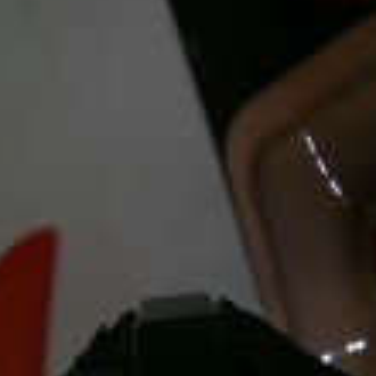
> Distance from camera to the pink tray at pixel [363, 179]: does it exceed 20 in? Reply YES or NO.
NO
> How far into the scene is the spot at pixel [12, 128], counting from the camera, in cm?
Estimated at 24.1 cm.
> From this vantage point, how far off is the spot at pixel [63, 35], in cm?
Depth: 24.3 cm.
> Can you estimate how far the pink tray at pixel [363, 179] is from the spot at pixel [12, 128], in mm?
158 mm or so.
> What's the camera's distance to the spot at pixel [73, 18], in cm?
It's roughly 24.4 cm from the lens.
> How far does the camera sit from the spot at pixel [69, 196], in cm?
Approximately 24.0 cm.
